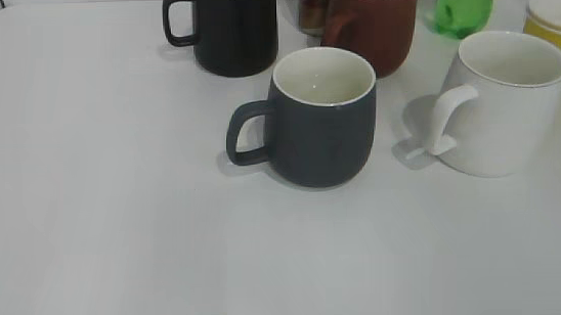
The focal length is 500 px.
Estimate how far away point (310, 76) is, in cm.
40.9
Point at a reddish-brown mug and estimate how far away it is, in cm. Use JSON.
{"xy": [376, 29], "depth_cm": 47.4}
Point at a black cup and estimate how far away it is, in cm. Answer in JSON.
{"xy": [324, 116], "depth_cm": 35.4}
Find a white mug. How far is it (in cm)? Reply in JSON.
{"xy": [502, 100], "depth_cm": 36.8}
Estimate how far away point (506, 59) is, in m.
0.421
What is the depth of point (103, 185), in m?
0.411
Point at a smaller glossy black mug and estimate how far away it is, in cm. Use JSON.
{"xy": [234, 33], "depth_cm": 48.7}
